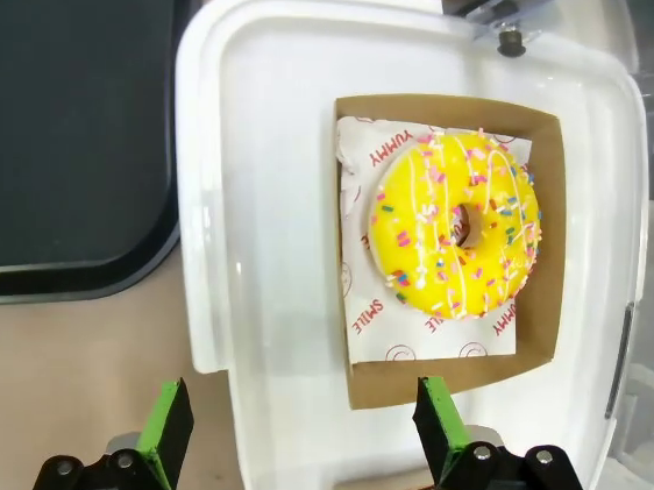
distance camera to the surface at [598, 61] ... 22.3 centimeters
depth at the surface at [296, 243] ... 20.7 centimeters
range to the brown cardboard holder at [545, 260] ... 21.7 centimeters
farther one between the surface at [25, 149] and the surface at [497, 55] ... the surface at [497, 55]
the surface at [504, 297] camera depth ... 19.5 centimeters
